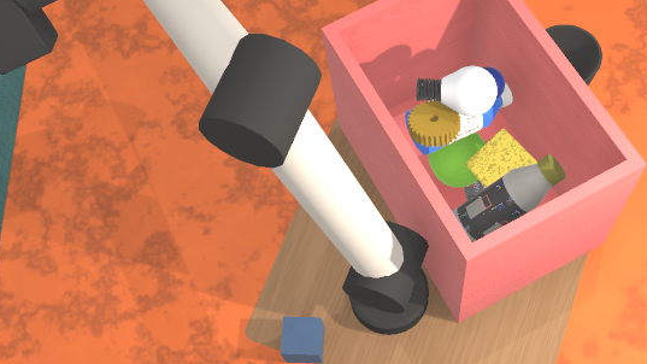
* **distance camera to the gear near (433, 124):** 948 millimeters
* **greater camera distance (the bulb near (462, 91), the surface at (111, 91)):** The surface at (111, 91)
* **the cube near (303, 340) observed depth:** 982 millimeters
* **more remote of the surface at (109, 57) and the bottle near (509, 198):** The surface at (109, 57)
